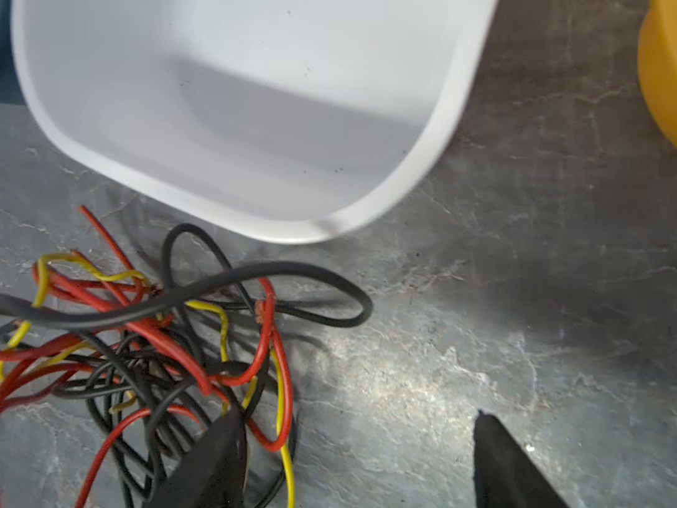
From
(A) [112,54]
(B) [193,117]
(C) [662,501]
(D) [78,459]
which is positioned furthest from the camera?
(D) [78,459]

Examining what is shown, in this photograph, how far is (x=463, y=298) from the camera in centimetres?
16.1

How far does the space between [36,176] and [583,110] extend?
284 mm

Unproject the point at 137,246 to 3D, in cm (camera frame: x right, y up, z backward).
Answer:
(-10.4, 0.5, -22.3)

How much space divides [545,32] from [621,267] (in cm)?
8.1

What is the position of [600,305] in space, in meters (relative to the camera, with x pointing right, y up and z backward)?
(0.090, -0.016, -0.143)

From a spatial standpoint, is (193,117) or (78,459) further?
(78,459)

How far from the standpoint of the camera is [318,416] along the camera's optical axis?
191mm

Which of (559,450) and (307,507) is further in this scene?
(307,507)

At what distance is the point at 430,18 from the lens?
149 millimetres

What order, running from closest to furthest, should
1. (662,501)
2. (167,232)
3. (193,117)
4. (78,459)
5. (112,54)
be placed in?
(662,501) → (112,54) → (193,117) → (167,232) → (78,459)

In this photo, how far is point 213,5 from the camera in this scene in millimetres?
184

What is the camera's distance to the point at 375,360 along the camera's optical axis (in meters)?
0.178

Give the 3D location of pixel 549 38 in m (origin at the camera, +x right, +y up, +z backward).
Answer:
(0.075, 0.071, -0.137)

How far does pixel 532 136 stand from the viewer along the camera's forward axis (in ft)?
0.472

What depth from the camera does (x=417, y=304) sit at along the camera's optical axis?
0.168 m

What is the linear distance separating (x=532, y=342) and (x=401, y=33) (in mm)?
119

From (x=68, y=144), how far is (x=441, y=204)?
0.133 m

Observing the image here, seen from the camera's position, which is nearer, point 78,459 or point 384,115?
point 384,115

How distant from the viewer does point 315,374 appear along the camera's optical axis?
0.189 meters

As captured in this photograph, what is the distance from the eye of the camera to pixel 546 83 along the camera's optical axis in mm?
140

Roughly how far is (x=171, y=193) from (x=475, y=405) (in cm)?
12.9

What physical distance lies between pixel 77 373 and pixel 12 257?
104 mm
